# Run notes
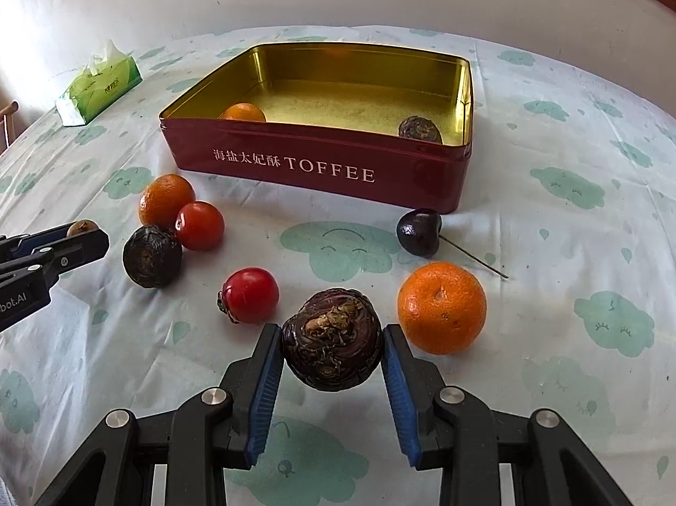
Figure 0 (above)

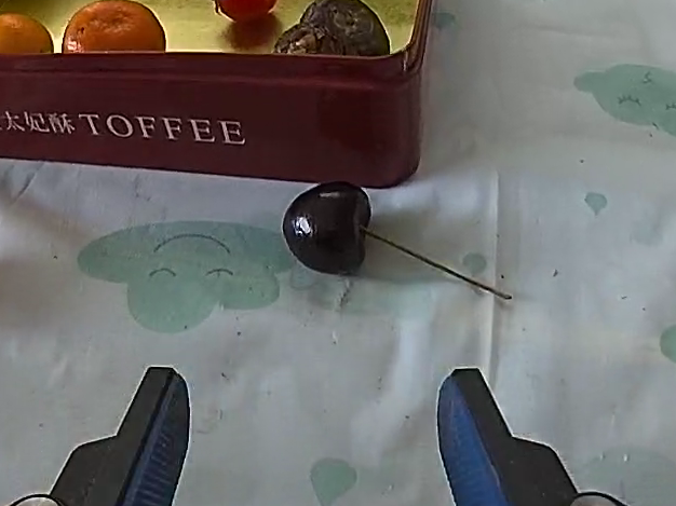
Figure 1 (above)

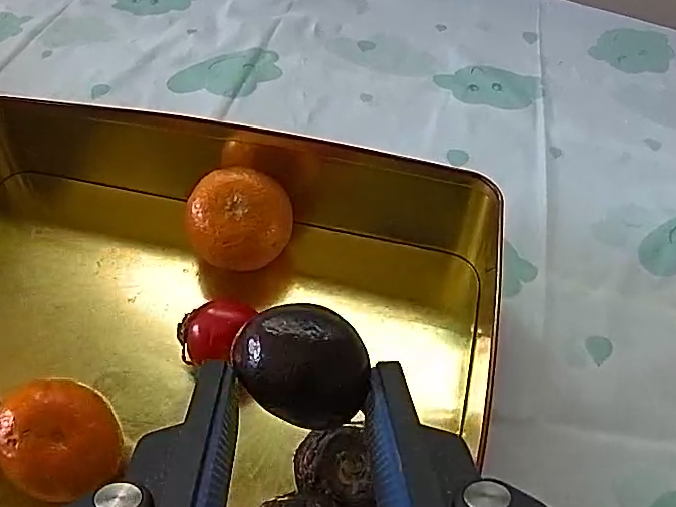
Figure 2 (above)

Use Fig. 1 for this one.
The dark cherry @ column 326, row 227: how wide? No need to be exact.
The true width of the dark cherry @ column 326, row 227 is 1 inch.
